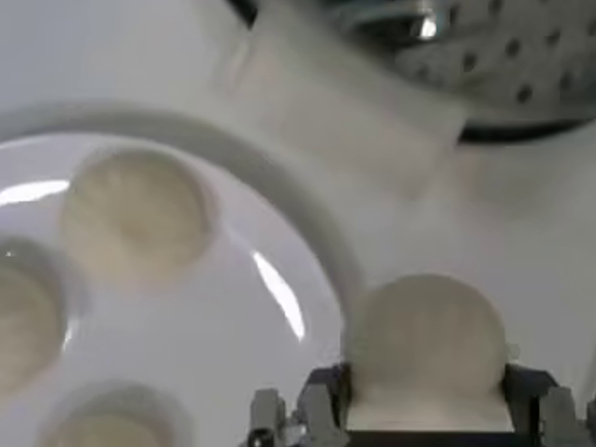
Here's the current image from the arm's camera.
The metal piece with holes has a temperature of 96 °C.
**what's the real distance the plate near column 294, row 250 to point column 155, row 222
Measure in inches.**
3.7 inches

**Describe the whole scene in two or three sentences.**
A white plate with round, pale bun-like items sits on a light surface, and another such item is between the gripper's fingers. A shiny metal piece with holes in it is at the top right. The picture is somewhat blurry.

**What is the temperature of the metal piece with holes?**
The metal piece with holes is at 96 °C.

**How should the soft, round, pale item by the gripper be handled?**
Grip it gently by its sides so it doesn't get squashed.

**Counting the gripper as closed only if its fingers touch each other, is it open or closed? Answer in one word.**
Open

